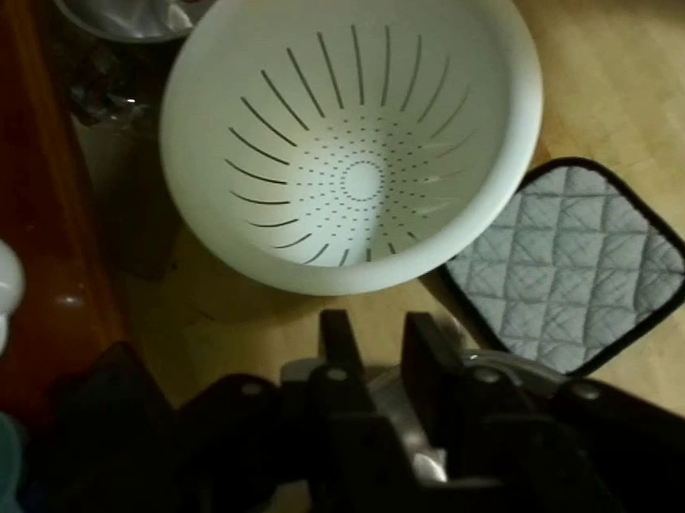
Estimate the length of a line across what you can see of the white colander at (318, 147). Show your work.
True span ≈ 25.6 cm
Edges: (161, 147), (533, 147)
Span in pixels = 533 − 161 = 372 px
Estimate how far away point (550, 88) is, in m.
0.52
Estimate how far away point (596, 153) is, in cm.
50.3
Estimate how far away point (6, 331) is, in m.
0.43
